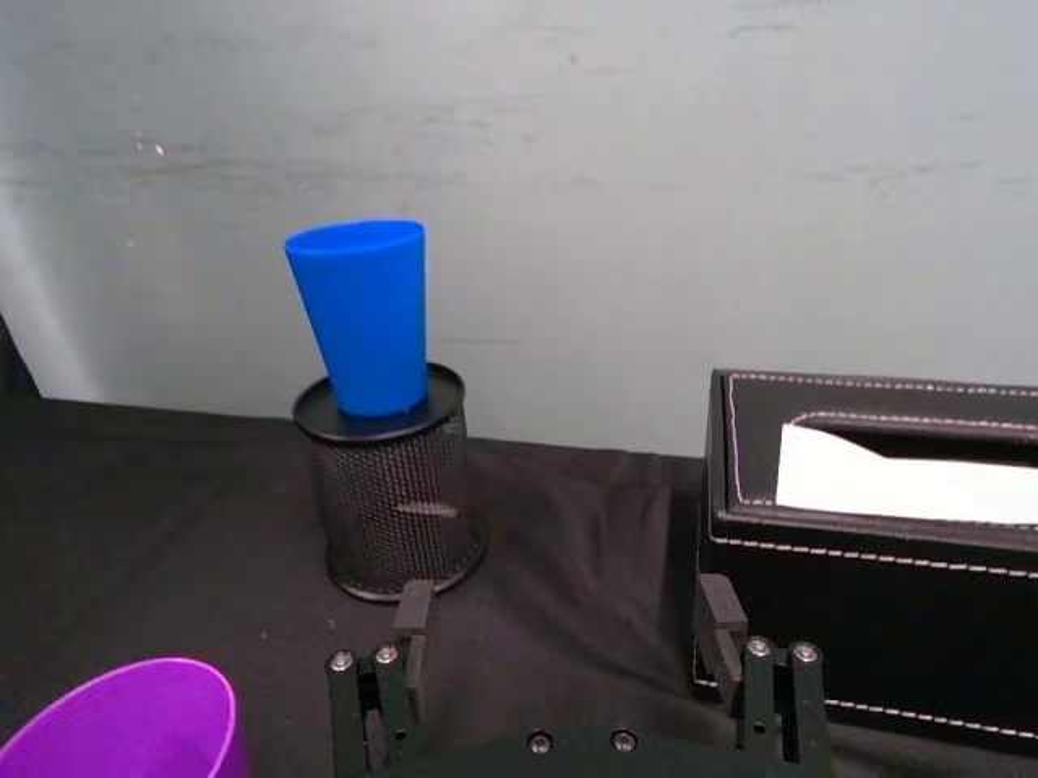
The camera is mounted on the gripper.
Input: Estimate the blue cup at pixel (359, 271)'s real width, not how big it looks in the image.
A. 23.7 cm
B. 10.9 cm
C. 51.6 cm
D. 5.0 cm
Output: D
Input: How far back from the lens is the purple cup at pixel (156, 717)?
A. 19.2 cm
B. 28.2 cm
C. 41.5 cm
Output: A
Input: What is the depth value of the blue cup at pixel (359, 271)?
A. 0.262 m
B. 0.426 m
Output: A
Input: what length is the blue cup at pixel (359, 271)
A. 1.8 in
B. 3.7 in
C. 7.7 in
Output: B
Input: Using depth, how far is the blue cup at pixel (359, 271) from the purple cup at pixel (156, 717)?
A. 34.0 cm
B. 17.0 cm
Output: B
